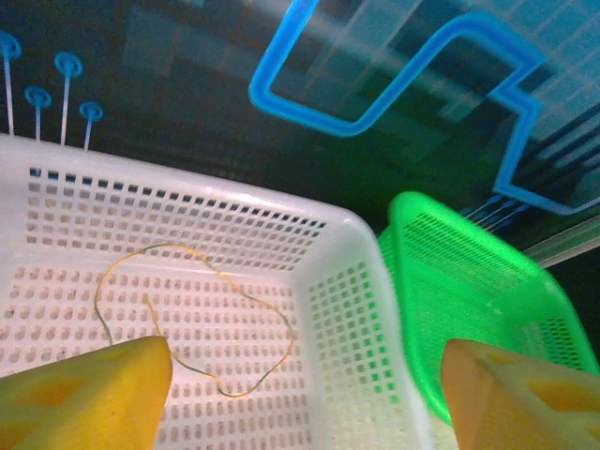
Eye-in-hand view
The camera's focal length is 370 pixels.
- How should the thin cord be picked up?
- Pinch it gently at a raised part of the loop and lift slowly so it doesn't snag in the holes.
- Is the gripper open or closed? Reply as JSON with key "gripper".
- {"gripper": "open"}
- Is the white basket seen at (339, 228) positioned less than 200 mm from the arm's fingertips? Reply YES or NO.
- NO
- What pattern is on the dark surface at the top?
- Blue circuit-like lines
